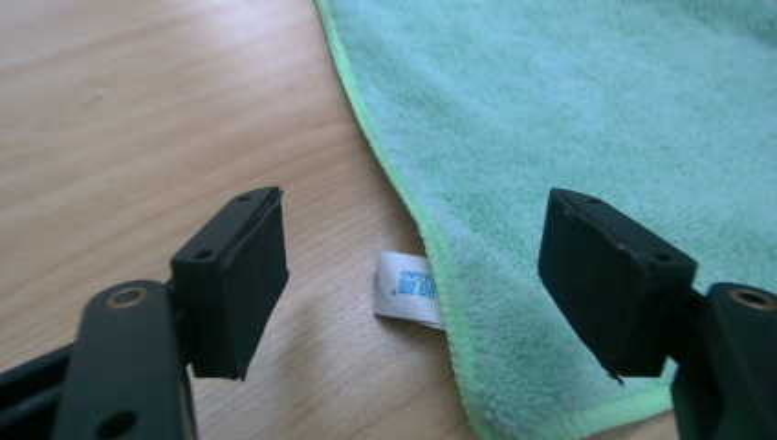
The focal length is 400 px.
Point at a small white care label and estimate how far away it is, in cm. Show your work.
Pixel: (405, 288)
Opposite edges: (406, 318), (415, 256)
Size in pixels = √((415 − 406)² + (318 − 256)²) = 63 px
Physical size ≈ 2.0 cm
Depth = focal length × physical size / size in pixels = 400 × 2.0 / 63 = 12.7 cm
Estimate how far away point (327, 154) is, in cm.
16.3
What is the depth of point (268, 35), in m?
0.198
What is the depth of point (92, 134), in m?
0.162
